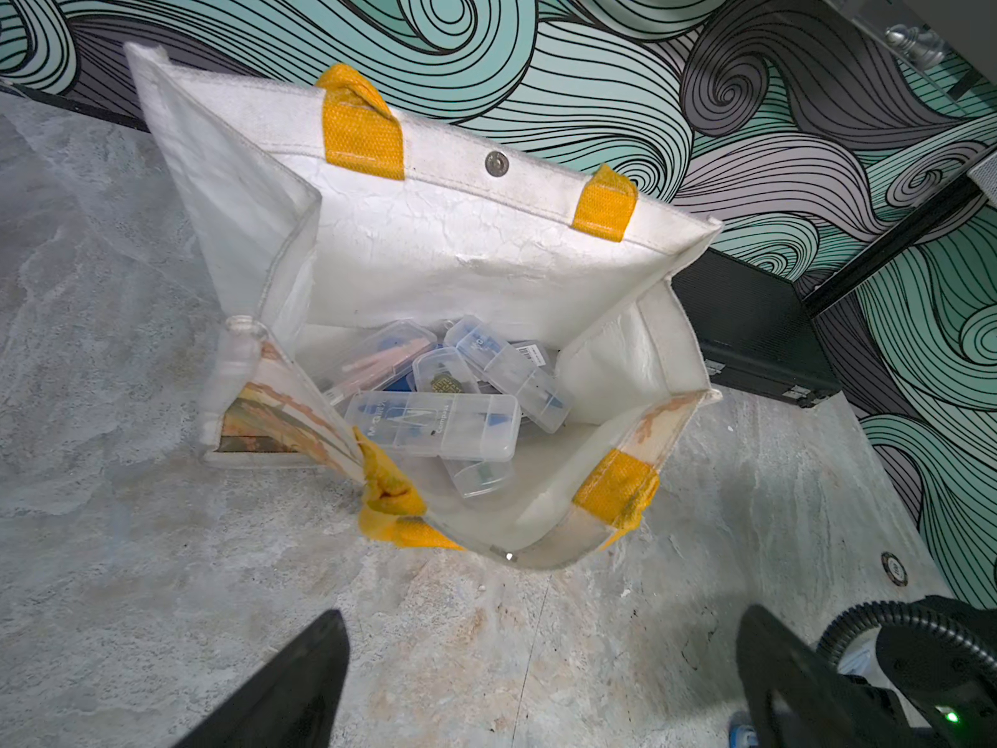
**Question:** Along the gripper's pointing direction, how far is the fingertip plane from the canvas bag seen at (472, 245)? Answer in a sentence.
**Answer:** Along the gripper's pointing direction, the canvas bag seen at (472, 245) lies ahead of the fingertips by 8.3 in.

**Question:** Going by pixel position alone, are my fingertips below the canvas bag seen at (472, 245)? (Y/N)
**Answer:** Y.

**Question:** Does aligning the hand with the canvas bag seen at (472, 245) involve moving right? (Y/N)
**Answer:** N

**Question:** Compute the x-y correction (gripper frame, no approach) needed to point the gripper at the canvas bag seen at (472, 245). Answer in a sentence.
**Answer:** To line the gripper up with the canvas bag seen at (472, 245) in its own frame, it should move 1.8 in to the left and 1.6 in up.

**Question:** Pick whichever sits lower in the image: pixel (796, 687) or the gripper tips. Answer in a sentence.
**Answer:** In the image, pixel (796, 687) appears lower than the gripper tips.

